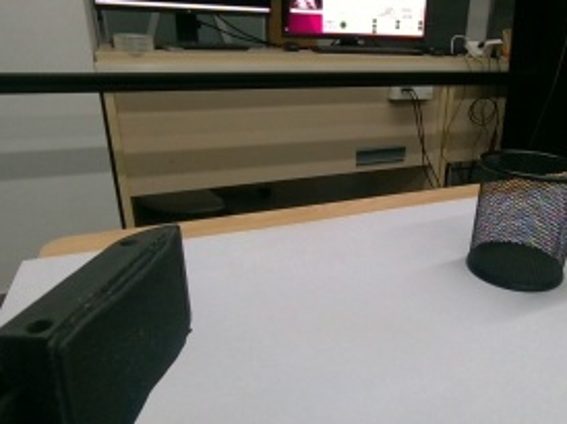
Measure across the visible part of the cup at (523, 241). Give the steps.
Actual size ≈ 12.2 cm
Edges: (515, 290), (538, 153)
Apparent size = sqrt((538 - 515)^2 + (290 - 153)^2) = 139 px
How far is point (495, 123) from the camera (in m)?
1.877
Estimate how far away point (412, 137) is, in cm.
173.8
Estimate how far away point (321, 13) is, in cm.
173.5
